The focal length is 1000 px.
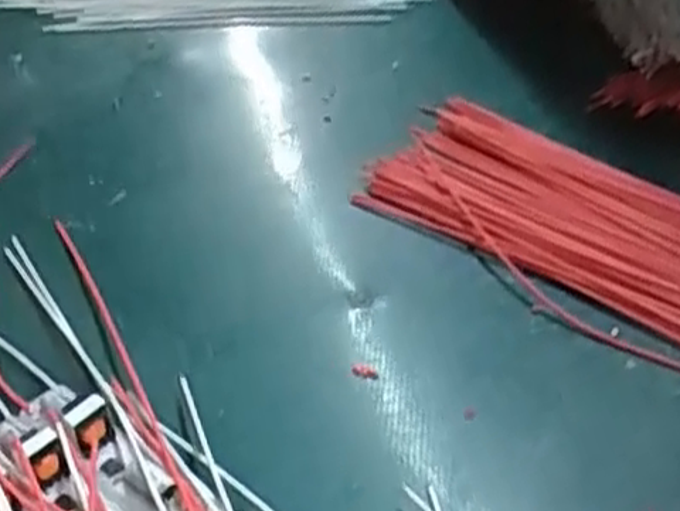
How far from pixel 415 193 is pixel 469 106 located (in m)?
0.053

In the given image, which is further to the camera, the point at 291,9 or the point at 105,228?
the point at 291,9

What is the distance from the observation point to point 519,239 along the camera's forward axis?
320mm

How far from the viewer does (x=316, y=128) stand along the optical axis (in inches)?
14.44

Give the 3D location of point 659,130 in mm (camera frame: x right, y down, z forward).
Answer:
(111, -43, 352)

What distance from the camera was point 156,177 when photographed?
34.9 centimetres

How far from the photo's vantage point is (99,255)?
337 mm

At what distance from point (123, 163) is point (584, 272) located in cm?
15.8

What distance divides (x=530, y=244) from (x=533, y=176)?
1.39 inches

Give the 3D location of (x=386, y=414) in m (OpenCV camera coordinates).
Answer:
(0.013, 0.043, 0.275)

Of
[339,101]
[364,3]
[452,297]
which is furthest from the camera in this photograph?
[364,3]

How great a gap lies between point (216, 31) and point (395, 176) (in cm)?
12.9

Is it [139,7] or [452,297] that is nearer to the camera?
[452,297]

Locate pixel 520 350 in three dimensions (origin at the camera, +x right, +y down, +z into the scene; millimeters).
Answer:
(52, 27, 290)

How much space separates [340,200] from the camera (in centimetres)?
34.1

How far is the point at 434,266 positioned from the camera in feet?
1.032

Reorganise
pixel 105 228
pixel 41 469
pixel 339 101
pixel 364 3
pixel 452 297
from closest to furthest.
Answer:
1. pixel 41 469
2. pixel 452 297
3. pixel 105 228
4. pixel 339 101
5. pixel 364 3

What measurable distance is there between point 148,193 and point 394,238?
0.282 feet

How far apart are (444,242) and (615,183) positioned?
6.4 cm

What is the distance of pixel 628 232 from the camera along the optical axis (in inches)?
12.56

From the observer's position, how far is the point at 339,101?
14.88 inches

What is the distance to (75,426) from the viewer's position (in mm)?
258

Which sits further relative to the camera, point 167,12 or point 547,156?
point 167,12
